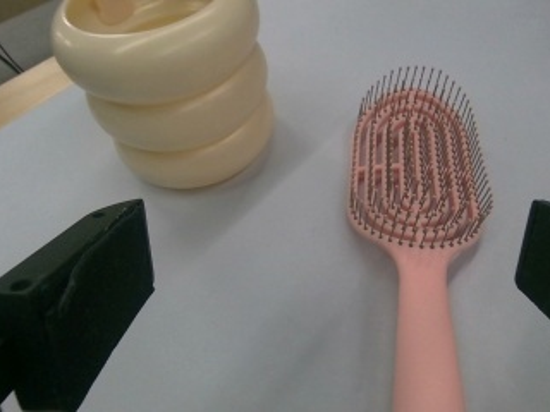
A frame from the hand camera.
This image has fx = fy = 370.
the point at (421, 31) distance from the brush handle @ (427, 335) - 26.4 centimetres
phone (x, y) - No phone visible
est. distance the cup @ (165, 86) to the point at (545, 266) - 16.1 centimetres
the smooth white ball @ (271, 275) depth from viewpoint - Smooth white ball not found
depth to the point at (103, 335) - 7.4 centimetres
